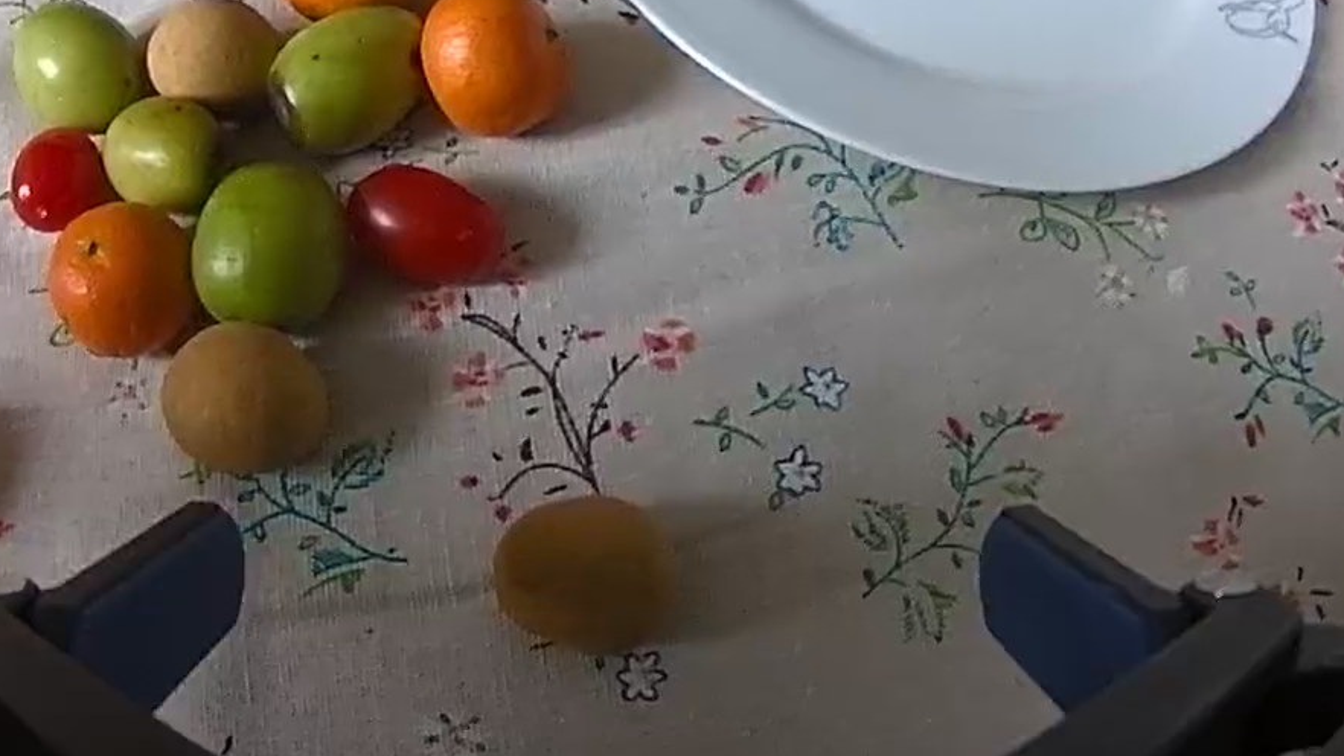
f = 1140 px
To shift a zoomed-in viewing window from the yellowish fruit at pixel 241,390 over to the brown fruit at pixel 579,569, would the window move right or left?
Right.

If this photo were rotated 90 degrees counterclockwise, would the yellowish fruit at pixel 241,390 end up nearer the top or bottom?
Bottom.

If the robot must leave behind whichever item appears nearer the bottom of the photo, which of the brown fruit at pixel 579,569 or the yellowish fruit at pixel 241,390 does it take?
The yellowish fruit.

